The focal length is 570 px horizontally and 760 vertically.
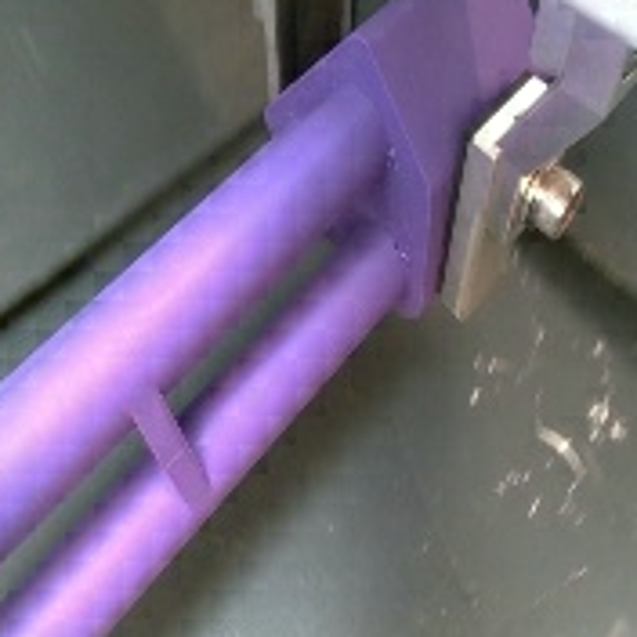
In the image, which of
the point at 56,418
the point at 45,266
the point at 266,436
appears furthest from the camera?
the point at 45,266

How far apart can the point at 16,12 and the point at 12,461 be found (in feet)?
0.39

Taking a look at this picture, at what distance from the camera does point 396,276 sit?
13.7 cm

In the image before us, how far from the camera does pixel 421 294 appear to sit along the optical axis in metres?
0.14

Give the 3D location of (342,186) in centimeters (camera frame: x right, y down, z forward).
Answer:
(0.5, -2.1, 11.7)

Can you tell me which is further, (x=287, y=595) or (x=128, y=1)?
(x=128, y=1)

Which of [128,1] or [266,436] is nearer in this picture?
[266,436]

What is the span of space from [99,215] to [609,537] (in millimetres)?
165

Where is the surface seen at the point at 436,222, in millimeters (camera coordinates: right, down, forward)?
(26, -16, 125)

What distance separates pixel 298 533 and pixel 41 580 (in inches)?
2.39

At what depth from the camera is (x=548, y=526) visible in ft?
0.47

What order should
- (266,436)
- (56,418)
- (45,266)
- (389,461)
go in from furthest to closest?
(45,266) → (389,461) → (266,436) → (56,418)

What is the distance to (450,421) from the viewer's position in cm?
15.9

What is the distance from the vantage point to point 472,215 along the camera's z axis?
119 millimetres

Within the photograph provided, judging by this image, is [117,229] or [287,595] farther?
[117,229]

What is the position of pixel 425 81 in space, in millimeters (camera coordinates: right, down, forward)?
(23, -38, 119)

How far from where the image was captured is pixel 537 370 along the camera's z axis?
0.539 ft

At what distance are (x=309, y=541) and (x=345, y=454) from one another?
20 millimetres

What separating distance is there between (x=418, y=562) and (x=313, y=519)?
0.092ft

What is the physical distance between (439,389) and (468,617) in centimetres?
4.7

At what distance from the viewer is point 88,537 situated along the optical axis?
11.3 centimetres

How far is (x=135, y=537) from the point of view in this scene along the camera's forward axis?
0.11 metres

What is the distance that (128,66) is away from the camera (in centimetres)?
18.3
